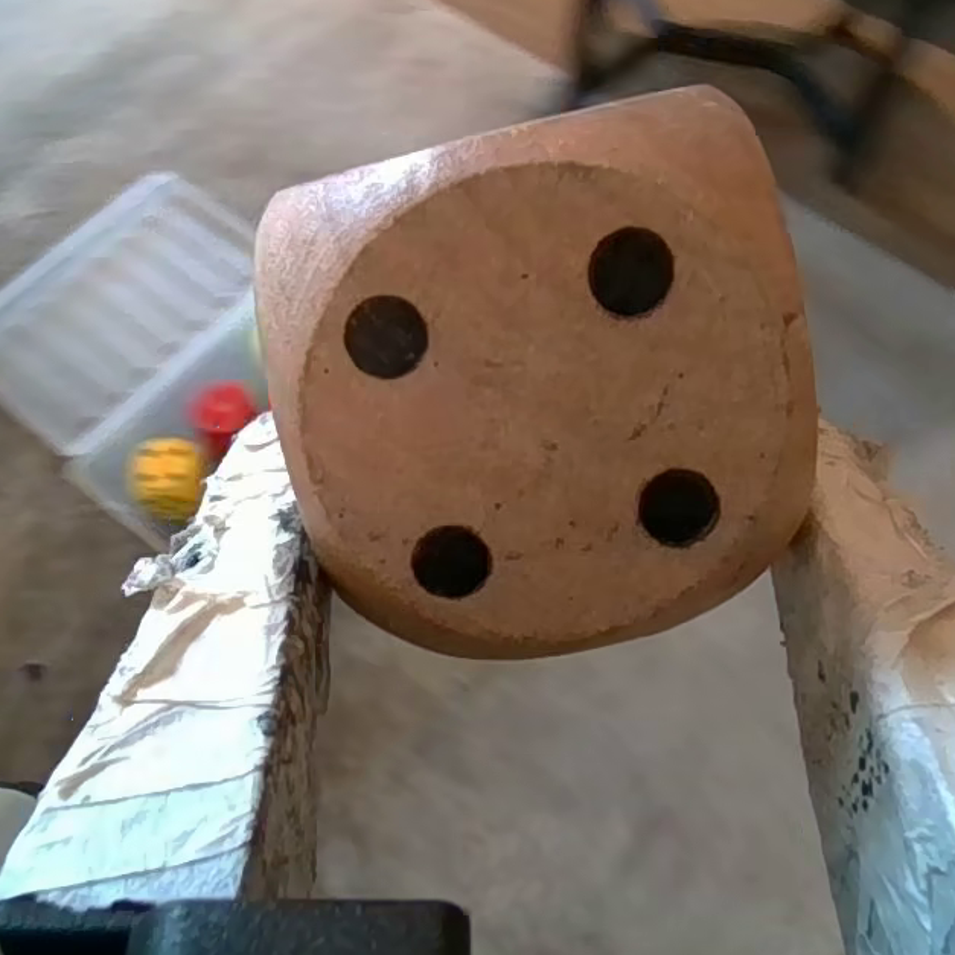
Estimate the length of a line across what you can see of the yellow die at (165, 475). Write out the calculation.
Real size ≈ 6.3 cm
Edges: (157, 516), (173, 438)
Size in pixels = sqrt((173 - 157)^2 + (516 - 438)^2) = 80 px
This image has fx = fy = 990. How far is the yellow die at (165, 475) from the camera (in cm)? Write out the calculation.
Distance from the camera = focal length * real size / size in pixels = 990 * 6.3 / 80 = 78.0 cm
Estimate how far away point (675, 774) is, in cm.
72.5
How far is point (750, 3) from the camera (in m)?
1.11
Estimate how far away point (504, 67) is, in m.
1.05
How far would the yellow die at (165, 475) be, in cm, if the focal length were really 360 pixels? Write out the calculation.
Distance from the camera = focal length * real size / size in pixels = 360 * 6.3 / 80 = 28.4 cm
